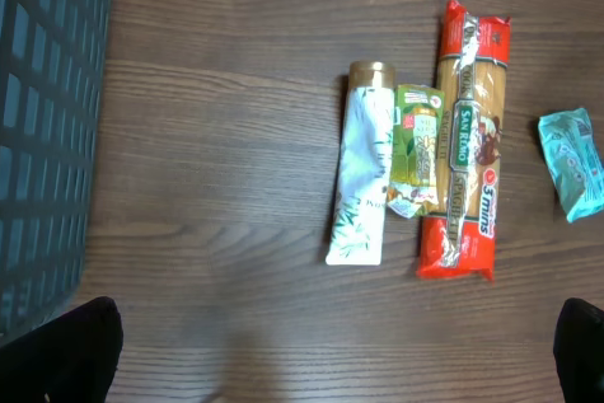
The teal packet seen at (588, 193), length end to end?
Approx. 12.4 cm
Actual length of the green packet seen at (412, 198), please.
Approx. 13.8 cm
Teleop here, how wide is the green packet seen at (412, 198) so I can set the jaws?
Approx. 4.3 cm
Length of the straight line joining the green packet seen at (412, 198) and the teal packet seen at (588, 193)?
Approx. 21.4 cm
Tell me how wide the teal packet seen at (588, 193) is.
Approx. 5.9 cm
